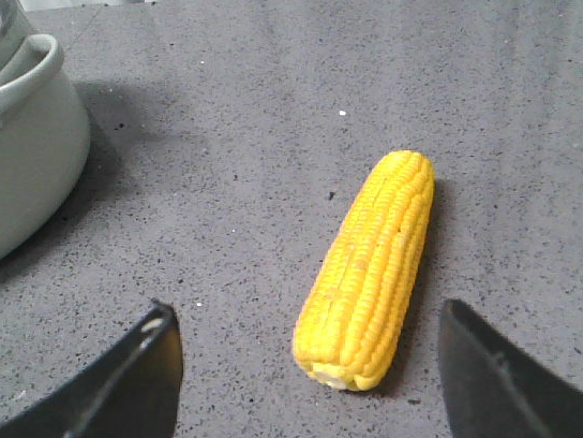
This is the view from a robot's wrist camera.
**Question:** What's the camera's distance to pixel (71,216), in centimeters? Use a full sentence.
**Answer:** Pixel (71,216) is at a depth of 41.4 centimeters.

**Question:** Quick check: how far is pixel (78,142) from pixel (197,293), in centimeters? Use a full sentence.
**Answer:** The actual distance between pixel (78,142) and pixel (197,293) is close to 16.5 centimeters.

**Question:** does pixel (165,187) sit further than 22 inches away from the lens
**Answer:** No.

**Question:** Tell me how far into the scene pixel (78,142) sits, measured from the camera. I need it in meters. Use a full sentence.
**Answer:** Relative to the camera, pixel (78,142) sits at a depth of 0.412 meters.

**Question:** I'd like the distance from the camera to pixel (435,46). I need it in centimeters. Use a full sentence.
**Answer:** From where the picture was taken, pixel (435,46) is about 47.6 centimeters away.

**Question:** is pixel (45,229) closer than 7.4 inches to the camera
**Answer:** No.

